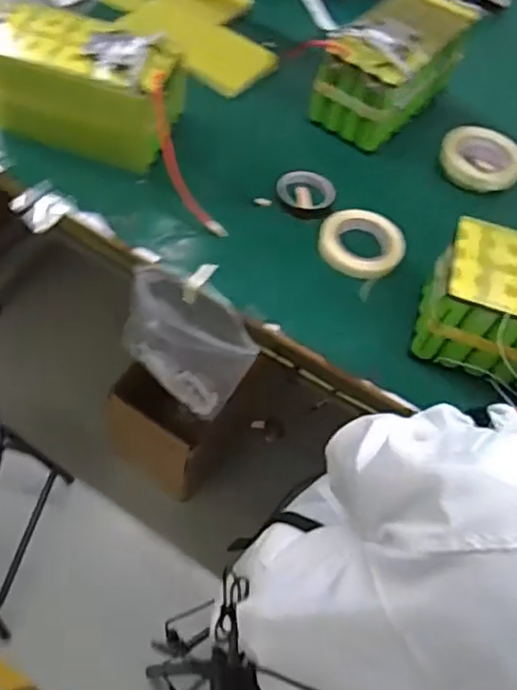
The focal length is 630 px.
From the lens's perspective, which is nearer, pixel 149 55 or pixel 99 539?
pixel 149 55

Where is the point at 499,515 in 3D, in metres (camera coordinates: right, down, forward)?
(0.182, 0.130, 0.515)

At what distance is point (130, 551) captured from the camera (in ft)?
4.258

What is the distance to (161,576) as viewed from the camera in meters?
1.284

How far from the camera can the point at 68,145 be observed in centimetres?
96.4

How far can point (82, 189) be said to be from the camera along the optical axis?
3.206 ft

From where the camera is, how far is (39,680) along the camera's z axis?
3.939 feet

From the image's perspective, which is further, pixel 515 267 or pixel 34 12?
pixel 34 12

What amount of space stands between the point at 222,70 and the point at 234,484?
783 millimetres

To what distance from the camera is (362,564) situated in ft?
2.001

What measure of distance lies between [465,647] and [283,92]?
916 mm

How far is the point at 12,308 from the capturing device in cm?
157.7

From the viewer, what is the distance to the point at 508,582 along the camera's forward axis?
492 mm

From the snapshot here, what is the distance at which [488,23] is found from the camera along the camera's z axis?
4.557ft

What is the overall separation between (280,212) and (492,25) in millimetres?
774

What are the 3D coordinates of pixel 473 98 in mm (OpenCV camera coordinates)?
(467, -545, 1451)

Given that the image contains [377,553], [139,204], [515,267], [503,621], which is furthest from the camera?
[139,204]

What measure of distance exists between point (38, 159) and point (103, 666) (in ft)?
3.153

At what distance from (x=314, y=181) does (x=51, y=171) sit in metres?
0.416

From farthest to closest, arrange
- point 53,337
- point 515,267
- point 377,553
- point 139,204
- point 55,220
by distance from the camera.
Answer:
point 53,337 → point 139,204 → point 55,220 → point 515,267 → point 377,553

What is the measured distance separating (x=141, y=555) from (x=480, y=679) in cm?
90.1

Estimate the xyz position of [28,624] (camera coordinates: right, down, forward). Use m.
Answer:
(-0.463, 0.560, 1.235)

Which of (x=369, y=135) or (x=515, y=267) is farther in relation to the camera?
(x=369, y=135)
